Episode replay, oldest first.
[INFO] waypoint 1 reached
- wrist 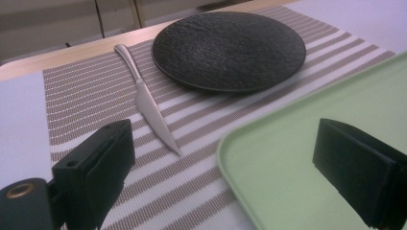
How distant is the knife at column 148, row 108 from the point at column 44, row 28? 115.0 centimetres
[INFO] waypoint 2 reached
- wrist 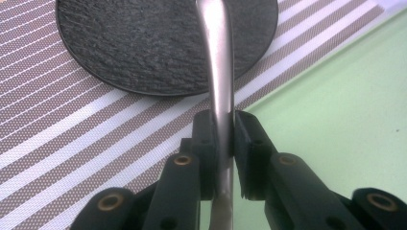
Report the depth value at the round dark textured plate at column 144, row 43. 19.3 centimetres
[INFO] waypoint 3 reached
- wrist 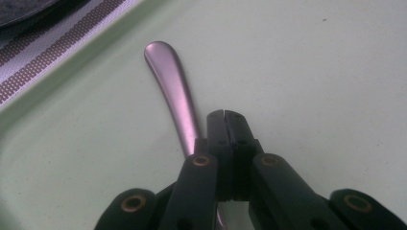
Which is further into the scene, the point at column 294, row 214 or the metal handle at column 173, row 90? The metal handle at column 173, row 90
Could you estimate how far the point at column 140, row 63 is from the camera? 12.8 centimetres
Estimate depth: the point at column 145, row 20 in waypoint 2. 20.2 centimetres
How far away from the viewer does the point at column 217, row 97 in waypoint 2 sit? 9.7 centimetres
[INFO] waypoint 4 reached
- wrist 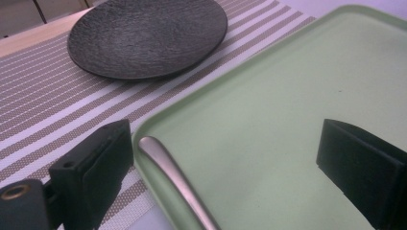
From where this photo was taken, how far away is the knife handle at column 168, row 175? 17.6 centimetres
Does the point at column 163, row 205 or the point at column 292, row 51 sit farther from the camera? The point at column 292, row 51
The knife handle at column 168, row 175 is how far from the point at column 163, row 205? 2.7 centimetres
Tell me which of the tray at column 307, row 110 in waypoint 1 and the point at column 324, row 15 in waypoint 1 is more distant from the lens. The point at column 324, row 15 in waypoint 1
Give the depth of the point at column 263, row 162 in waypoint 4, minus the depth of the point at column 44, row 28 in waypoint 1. -84.1 centimetres
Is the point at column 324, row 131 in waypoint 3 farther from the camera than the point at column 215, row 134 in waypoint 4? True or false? False
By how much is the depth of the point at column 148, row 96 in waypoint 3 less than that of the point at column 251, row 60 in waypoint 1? 15.5 centimetres
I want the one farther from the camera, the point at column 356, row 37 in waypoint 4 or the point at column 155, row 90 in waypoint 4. The point at column 356, row 37 in waypoint 4
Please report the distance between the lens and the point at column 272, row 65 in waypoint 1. 26.6 centimetres
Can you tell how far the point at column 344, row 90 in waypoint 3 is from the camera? 12.6 centimetres
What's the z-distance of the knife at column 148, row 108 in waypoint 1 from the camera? 23.6 centimetres
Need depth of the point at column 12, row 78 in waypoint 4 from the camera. 25.7 centimetres
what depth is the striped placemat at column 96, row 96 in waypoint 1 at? 25.6 centimetres
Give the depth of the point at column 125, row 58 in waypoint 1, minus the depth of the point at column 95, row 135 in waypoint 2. 12.9 centimetres
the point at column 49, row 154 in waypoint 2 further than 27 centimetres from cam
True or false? False
